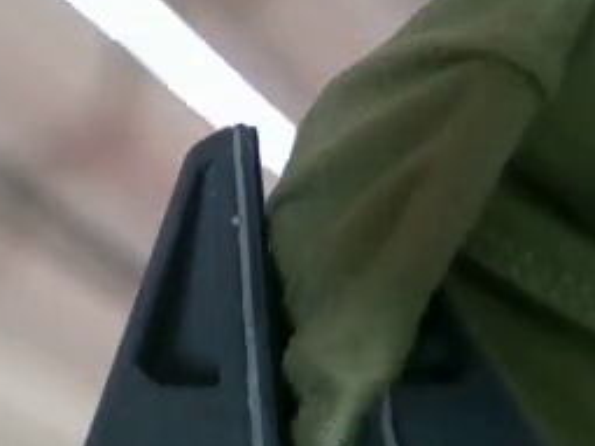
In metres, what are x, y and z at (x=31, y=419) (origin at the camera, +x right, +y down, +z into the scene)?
(-0.334, 0.246, 0.933)

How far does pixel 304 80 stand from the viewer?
0.79m

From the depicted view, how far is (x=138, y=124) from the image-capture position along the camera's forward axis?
0.75 meters

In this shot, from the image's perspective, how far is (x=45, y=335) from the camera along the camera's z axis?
2.866ft

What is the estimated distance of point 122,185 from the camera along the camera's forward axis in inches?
31.13

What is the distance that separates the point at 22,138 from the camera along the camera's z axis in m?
0.72

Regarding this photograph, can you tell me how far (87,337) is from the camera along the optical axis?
0.90 metres

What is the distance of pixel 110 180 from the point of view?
784 millimetres

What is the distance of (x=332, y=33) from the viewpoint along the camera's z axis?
0.77 meters

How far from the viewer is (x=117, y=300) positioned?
886 millimetres

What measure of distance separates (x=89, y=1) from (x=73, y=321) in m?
0.39

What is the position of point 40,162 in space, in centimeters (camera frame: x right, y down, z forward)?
(-26.0, -6.2, 74.6)

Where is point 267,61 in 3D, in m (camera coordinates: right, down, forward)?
(-0.032, -0.163, 0.761)

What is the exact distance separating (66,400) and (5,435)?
0.09m
